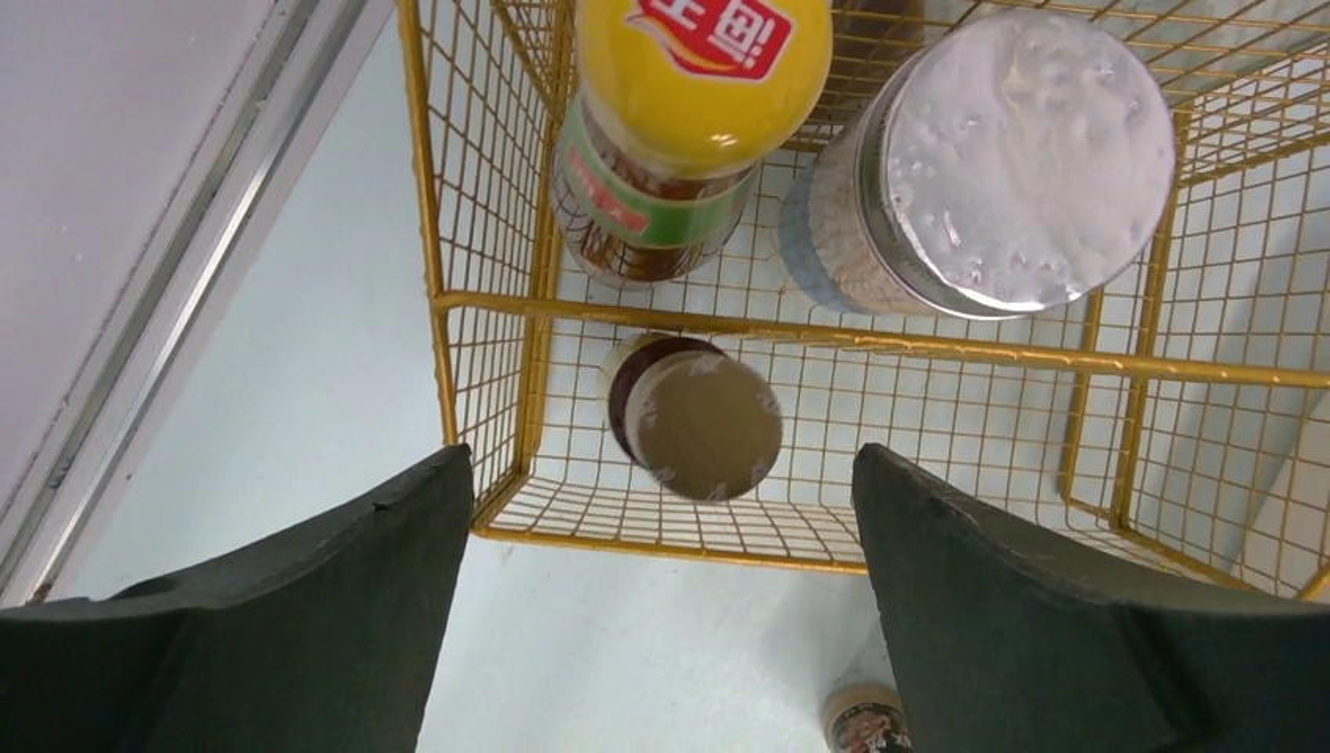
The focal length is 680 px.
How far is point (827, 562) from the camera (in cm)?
20.3
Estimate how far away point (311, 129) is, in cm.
31.0
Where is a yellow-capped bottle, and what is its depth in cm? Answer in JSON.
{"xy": [701, 63], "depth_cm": 8.4}
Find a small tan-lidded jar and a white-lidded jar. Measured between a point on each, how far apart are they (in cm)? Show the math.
Small tan-lidded jar: pixel (701, 424), depth ~ 12.5 cm
White-lidded jar: pixel (1028, 157), depth ~ 12.6 cm
Difference across the image ~ 7.9 cm
Depth difference = 12.6 - 12.5 = 0.1 cm
Total distance = sqrt(difference across the image**2 + depth difference**2) = sqrt(7.9**2 + 0.1**2) = 7.9 cm
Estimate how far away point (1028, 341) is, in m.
0.313
